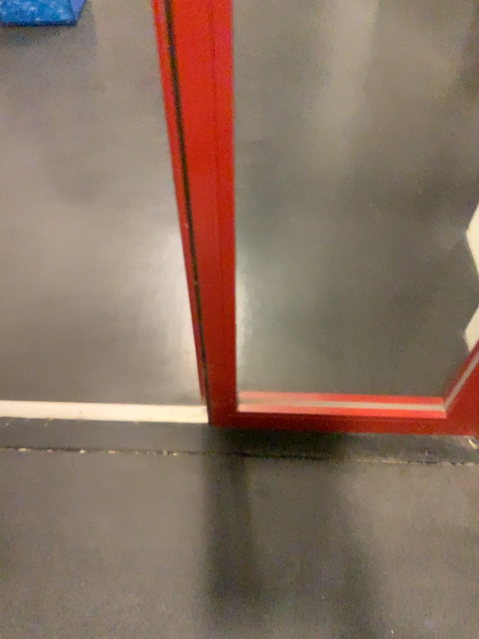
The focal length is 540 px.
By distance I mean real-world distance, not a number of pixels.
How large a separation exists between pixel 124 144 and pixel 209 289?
1.34m

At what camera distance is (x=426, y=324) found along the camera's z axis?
152 cm

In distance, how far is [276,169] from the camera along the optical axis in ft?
6.37

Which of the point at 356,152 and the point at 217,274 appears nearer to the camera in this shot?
the point at 217,274

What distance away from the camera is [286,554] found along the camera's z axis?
3.76 feet

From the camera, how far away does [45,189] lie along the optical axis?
187 centimetres

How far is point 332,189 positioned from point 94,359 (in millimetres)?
1007

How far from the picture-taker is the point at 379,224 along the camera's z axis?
178 cm

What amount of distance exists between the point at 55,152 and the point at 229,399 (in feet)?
4.33

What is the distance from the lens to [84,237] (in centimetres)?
172

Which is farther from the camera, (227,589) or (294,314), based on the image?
(294,314)

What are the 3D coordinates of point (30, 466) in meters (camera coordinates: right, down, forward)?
(-0.49, 0.36, 1.26)

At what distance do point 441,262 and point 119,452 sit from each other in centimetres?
111

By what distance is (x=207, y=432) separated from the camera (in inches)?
51.9

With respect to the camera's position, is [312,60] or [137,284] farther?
[312,60]

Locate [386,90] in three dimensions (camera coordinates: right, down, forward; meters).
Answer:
(0.63, -0.94, 2.28)

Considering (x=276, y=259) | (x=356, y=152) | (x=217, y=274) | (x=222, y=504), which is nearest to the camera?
(x=217, y=274)

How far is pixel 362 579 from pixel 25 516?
74 cm

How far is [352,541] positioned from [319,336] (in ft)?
1.77

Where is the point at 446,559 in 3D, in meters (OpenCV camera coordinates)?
(0.44, 0.52, 1.14)

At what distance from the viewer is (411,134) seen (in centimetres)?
209

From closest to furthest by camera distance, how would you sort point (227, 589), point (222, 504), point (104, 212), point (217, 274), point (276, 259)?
point (217, 274), point (227, 589), point (222, 504), point (276, 259), point (104, 212)

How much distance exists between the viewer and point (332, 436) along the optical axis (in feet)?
4.25
